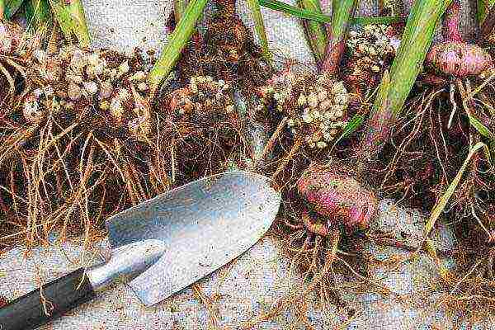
estimated depth of the green leaf at (x=450, y=190) ... 73.4 cm
the spot at (x=150, y=74) distance from lens ... 75.3 cm
depth to the spot at (x=438, y=133) ... 77.4 cm
Distance (the green leaf at (x=450, y=190), the pink-tinged corm at (x=338, y=197)) ... 9.0 cm
